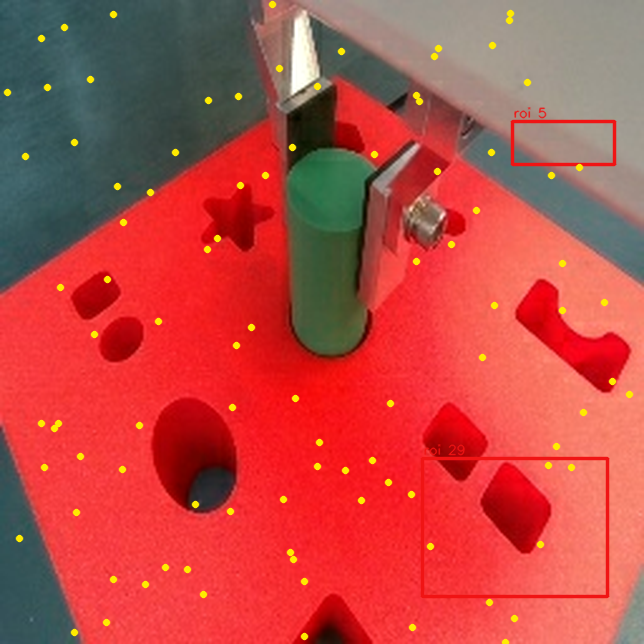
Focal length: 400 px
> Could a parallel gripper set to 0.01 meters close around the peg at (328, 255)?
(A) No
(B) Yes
A
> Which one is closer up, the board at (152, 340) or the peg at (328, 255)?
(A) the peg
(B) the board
A
